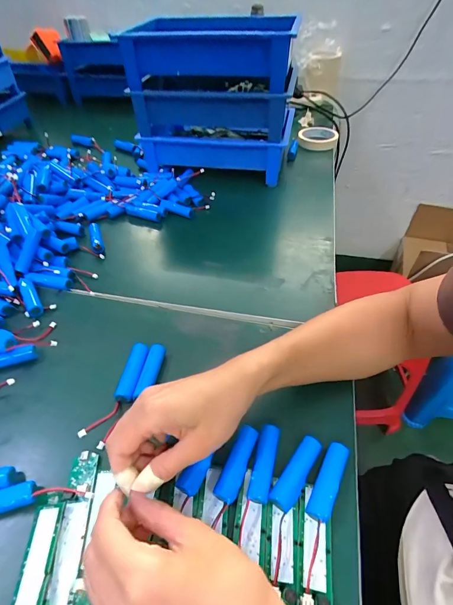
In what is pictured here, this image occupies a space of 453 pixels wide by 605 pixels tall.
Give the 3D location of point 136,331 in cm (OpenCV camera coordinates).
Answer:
(-11.3, 3.6, 41.5)

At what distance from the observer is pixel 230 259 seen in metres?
0.520

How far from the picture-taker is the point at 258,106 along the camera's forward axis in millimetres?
585

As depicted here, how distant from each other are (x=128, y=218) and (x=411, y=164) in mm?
1093

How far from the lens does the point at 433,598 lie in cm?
29.7

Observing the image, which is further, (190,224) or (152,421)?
(190,224)

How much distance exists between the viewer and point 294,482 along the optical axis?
29.7 centimetres

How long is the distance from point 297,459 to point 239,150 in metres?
0.539

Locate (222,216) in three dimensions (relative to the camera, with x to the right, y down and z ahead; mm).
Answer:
(-8, -156, 603)

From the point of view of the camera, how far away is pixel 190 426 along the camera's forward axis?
25.9 cm

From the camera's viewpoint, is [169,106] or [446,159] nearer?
[169,106]

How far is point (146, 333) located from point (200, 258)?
164 mm

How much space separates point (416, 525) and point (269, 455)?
7.35 inches

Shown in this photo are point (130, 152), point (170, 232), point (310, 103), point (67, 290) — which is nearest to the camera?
point (67, 290)

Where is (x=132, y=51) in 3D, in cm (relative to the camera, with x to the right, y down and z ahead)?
(-15.2, -40.3, 53.1)

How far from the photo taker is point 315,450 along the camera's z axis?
311 millimetres

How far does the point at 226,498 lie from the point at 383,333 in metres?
0.214

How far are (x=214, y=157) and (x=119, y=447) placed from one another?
570 mm

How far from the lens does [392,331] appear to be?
336 millimetres

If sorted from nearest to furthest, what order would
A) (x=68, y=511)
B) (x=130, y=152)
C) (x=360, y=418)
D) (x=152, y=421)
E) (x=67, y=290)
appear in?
(x=152, y=421) → (x=68, y=511) → (x=67, y=290) → (x=130, y=152) → (x=360, y=418)

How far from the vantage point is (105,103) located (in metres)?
1.002

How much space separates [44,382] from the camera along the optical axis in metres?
0.381
